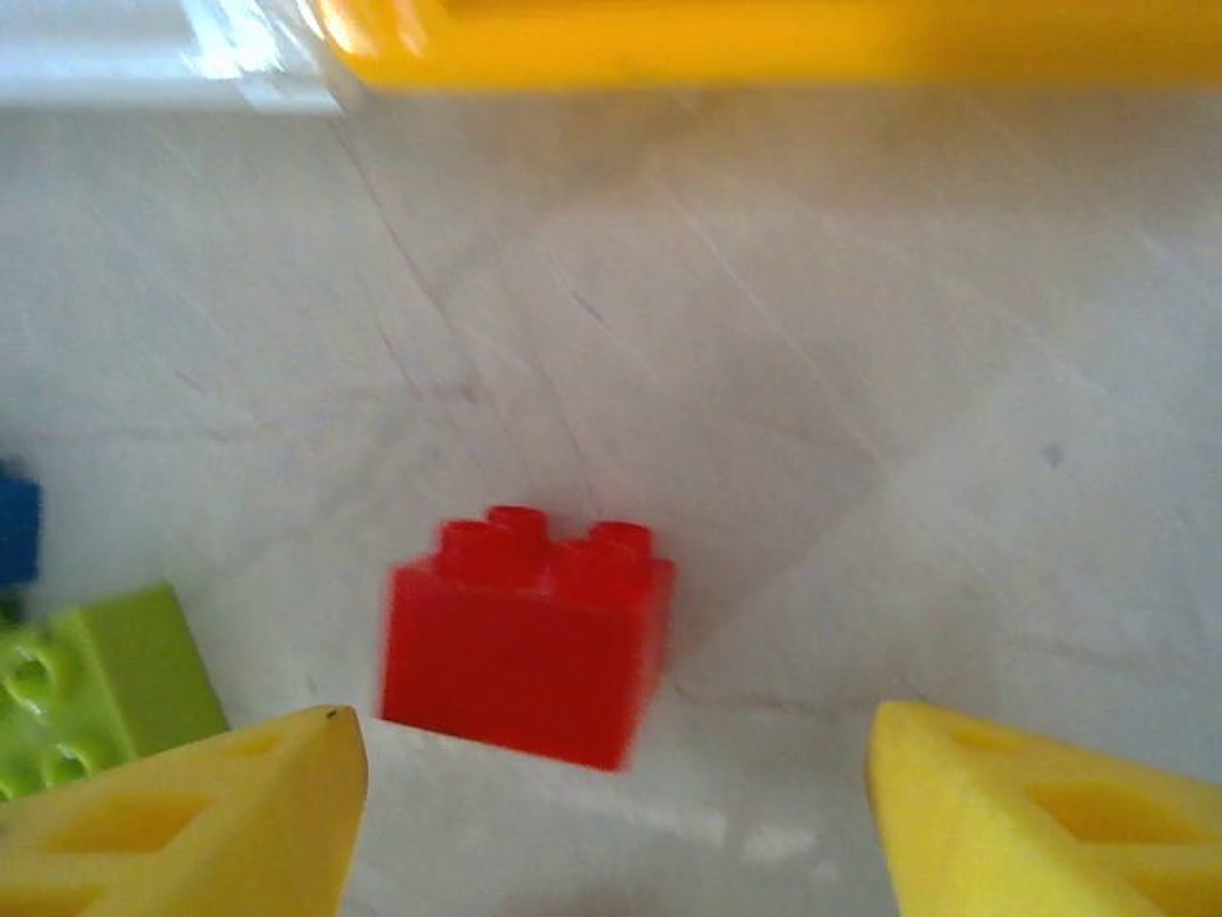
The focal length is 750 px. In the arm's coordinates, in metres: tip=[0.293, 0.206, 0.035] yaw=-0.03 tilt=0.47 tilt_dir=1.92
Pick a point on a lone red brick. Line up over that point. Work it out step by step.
Lone red brick: at (527, 631)
Going straight down, the gripper lands at: (614, 744)
Offset right in the picture ~ -0.008 m
Offset up in the picture ~ 0.015 m
Picture right, in the arm's axes = (cos(yaw), sin(yaw)) = (cos(-0.03), sin(-0.03)) = (1.000, -0.030)
Picture up, in the arm's axes = (-sin(yaw), cos(yaw)) = (0.030, 1.000)
Move = offset right * picture right + offset up * picture up = -0.008 * (1.000, -0.030) + 0.015 * (0.030, 1.000) = (-0.008, 0.015) m
Target = tip + move = (0.293, 0.206) + (-0.008, 0.015) = (0.285, 0.221) m
Distance to move = sqrt((-0.008)**2 + 0.015**2) = 0.017 m
Lined up to begin with (within 0.02 m)? 0.017 < 0.02, so yes
